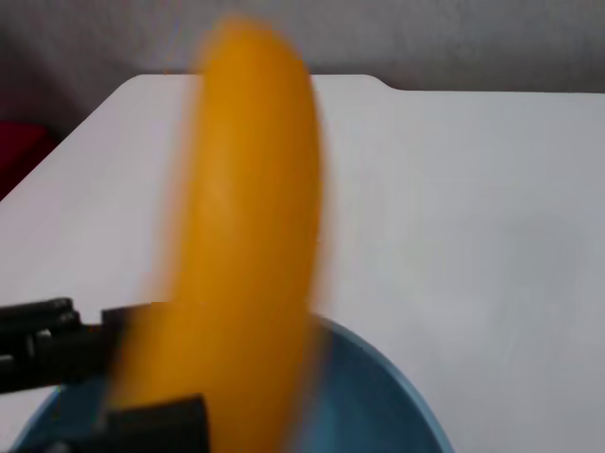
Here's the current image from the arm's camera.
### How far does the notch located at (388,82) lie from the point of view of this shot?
About 55.9 cm

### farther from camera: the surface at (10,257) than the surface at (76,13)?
No

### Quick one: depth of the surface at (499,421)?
About 29.6 cm

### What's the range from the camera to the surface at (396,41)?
About 51.7 cm

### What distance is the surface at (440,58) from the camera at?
About 50.8 cm

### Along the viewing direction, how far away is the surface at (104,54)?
About 72.5 cm

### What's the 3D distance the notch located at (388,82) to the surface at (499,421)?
About 35.7 cm

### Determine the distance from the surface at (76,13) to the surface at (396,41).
About 40.2 cm

